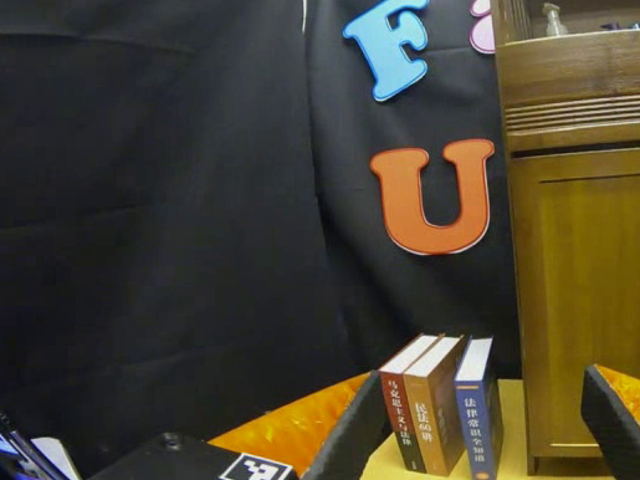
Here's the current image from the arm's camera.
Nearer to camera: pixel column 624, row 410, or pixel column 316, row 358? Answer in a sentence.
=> In the comparison between pixel column 624, row 410 and pixel column 316, row 358, the closer to the camera is pixel column 624, row 410.
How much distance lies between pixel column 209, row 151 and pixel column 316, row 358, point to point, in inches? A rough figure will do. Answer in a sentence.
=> Taking depth into account, pixel column 209, row 151 and pixel column 316, row 358 are 24 inches apart.
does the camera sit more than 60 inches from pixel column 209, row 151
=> No
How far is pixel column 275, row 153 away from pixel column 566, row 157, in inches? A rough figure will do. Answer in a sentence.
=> The distance from pixel column 275, row 153 to pixel column 566, row 157 is 27 inches.
